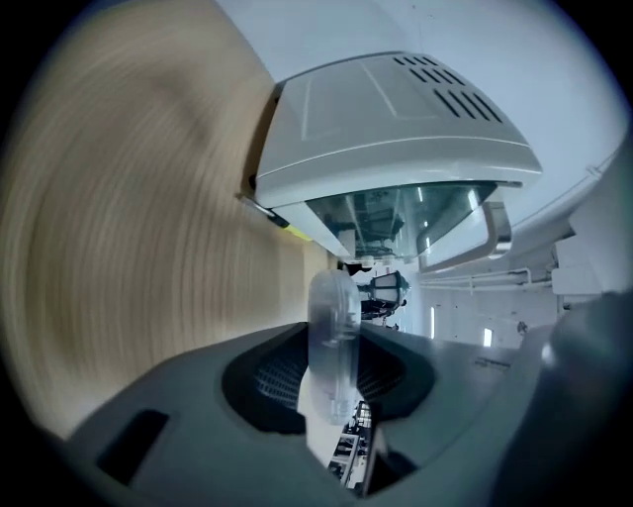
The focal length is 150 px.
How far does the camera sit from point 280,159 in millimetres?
114

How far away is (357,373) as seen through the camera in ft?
0.269

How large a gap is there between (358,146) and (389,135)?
24 mm

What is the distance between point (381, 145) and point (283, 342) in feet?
0.450

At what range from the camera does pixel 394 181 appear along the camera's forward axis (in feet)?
0.336

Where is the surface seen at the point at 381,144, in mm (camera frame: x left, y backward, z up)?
(-43, -86, 75)

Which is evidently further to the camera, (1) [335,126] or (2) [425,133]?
(1) [335,126]

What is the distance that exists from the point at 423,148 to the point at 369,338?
0.125 metres

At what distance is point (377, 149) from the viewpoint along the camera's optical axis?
86mm

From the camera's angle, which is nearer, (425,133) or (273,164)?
(425,133)

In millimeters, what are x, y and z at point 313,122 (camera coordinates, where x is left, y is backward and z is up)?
(6, -112, 121)

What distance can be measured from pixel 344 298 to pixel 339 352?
0.112 feet

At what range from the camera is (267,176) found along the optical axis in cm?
11.5

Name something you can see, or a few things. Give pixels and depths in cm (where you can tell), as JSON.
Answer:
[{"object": "pale strip", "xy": [331, 332], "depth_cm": 8.6}, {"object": "tabletop", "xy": [128, 219]}, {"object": "glass door", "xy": [397, 213]}]

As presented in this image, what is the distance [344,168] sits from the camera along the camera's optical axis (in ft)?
0.303

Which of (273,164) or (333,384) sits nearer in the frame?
(333,384)

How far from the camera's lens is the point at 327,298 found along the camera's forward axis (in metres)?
0.091

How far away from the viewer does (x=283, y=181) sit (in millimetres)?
109
